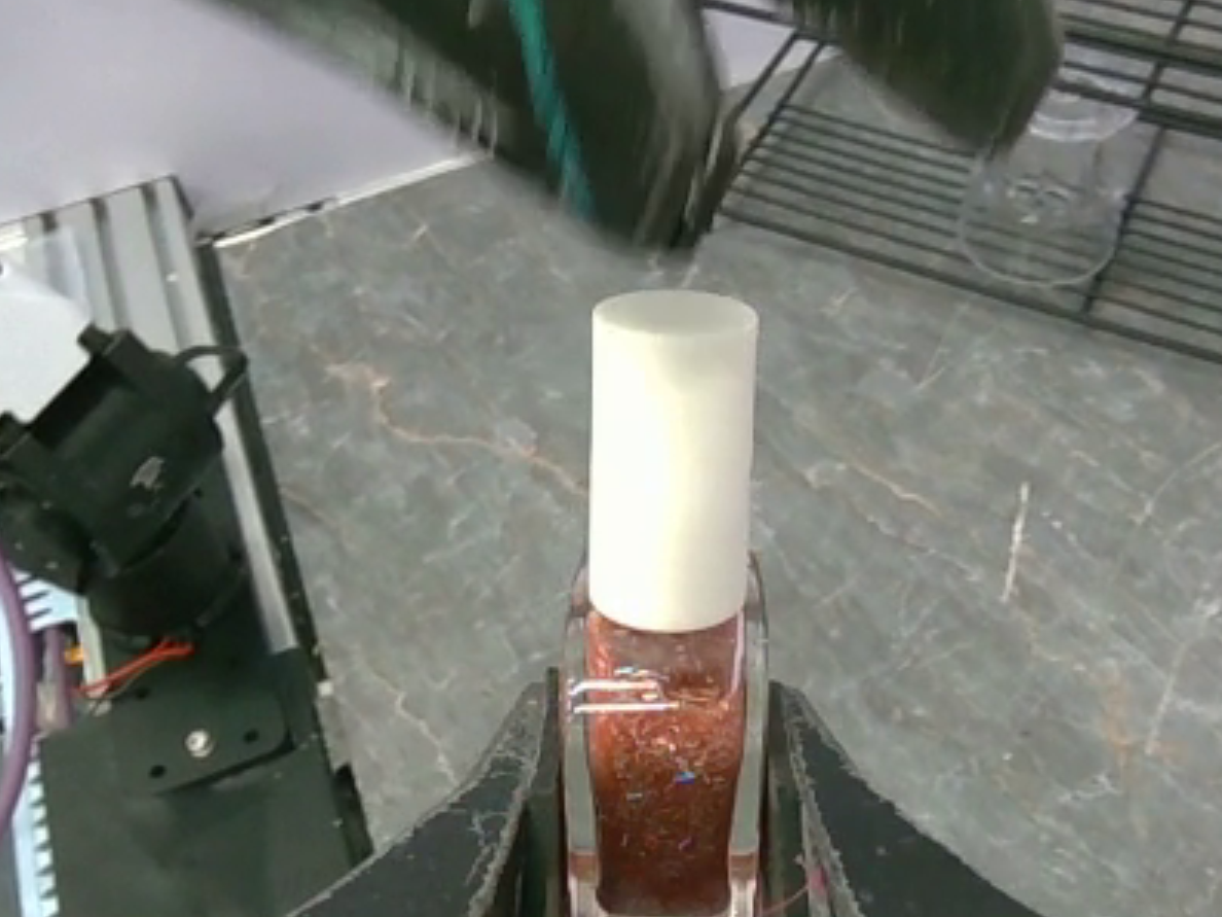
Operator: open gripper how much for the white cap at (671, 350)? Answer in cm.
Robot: 1.5 cm
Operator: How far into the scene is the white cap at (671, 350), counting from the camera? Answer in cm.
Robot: 10.5 cm
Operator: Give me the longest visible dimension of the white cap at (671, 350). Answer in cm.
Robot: 3.2 cm
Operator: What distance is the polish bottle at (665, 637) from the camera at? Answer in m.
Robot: 0.115 m
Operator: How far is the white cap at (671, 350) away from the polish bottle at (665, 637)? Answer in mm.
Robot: 28 mm
